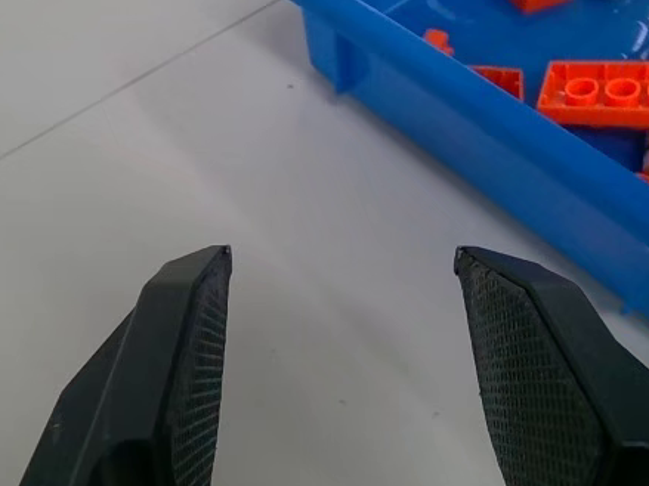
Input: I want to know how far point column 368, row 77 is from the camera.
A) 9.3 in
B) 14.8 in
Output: A
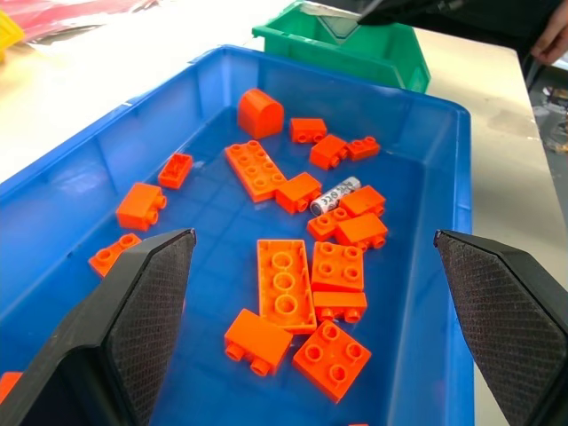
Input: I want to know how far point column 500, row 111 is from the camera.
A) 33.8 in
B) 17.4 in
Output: B
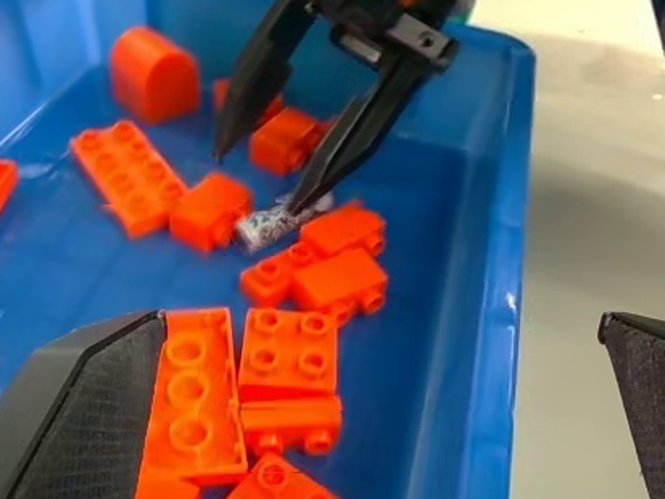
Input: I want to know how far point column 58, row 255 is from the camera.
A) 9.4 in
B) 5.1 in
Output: A
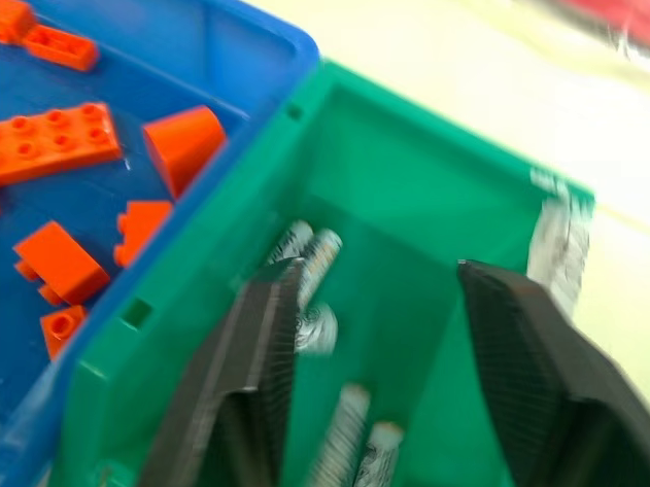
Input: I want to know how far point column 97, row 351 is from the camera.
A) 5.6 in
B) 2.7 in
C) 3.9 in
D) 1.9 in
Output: C
